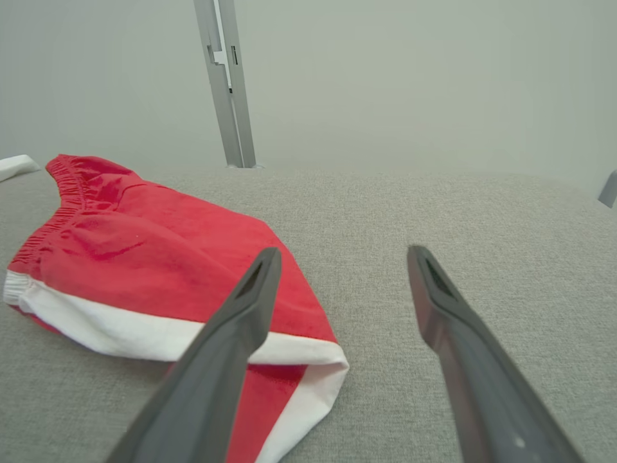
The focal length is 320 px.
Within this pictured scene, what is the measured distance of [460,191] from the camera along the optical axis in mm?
386

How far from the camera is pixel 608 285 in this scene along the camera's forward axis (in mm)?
241

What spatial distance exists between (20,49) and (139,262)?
2.831 feet

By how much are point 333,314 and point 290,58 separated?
624mm

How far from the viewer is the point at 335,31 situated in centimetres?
64.1

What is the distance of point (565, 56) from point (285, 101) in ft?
2.010

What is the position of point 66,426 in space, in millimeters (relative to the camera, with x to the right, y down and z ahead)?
(-134, 108, 180)

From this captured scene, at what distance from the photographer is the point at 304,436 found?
0.168 m

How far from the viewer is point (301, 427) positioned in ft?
0.539

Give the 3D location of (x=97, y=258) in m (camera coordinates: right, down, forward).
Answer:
(-0.127, 0.016, 0.199)

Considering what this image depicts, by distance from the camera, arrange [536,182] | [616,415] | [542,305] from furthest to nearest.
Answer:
1. [536,182]
2. [542,305]
3. [616,415]

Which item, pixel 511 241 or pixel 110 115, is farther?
pixel 110 115

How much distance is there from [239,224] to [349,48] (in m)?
0.569

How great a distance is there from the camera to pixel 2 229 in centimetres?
34.1

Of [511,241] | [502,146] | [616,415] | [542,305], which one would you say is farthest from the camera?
[502,146]

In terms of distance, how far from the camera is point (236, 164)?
82.8 centimetres

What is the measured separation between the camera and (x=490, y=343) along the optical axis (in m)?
0.067

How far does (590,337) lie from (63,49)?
3.313ft

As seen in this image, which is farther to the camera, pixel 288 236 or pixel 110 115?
pixel 110 115

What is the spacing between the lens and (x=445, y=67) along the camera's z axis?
0.658 m

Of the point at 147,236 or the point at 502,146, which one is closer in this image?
the point at 147,236

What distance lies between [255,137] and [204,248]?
2.000ft

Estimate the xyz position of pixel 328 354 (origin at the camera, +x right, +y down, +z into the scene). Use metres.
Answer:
(0.011, 0.064, 0.165)
